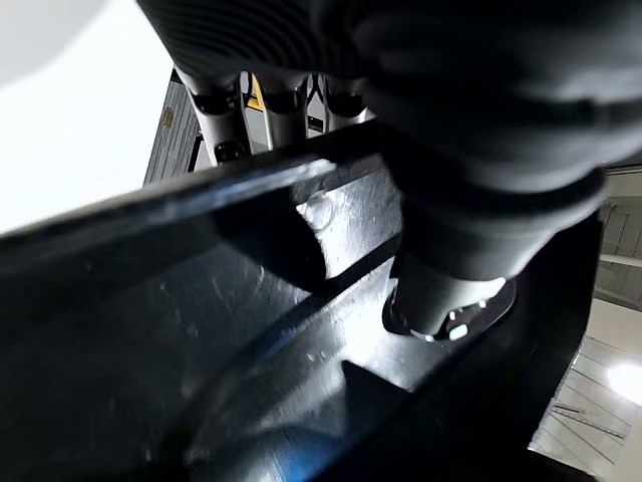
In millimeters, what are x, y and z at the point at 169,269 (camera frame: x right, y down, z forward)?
(-44, 6, 83)

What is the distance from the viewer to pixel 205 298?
0.095 meters

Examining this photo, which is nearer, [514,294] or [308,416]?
[308,416]

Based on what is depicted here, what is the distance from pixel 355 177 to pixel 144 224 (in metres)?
0.061

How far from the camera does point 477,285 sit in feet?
0.235

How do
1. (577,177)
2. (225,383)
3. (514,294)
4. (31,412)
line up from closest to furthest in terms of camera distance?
(577,177) → (31,412) → (225,383) → (514,294)

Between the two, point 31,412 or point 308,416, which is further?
point 308,416

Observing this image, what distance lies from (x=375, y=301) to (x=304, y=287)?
0.038 meters

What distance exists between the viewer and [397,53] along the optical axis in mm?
50

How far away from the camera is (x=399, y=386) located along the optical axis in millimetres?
156

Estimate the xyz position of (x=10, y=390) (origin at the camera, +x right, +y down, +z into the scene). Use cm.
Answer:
(-8.2, 3.6, 7.5)

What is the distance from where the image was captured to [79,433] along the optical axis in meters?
0.086

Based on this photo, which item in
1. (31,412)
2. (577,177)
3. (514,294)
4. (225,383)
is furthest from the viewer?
(514,294)

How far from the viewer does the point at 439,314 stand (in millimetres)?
89

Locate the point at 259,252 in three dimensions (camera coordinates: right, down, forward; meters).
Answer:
(-0.023, 0.001, 0.095)

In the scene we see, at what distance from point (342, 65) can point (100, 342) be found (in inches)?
4.14

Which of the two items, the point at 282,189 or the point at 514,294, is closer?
the point at 282,189

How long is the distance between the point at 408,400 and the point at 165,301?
0.135m

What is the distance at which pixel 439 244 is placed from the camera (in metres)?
0.065

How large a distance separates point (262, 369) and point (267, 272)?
0.038m

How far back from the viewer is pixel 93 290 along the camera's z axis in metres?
0.079

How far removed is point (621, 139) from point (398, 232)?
0.082m

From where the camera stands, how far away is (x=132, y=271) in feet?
0.254
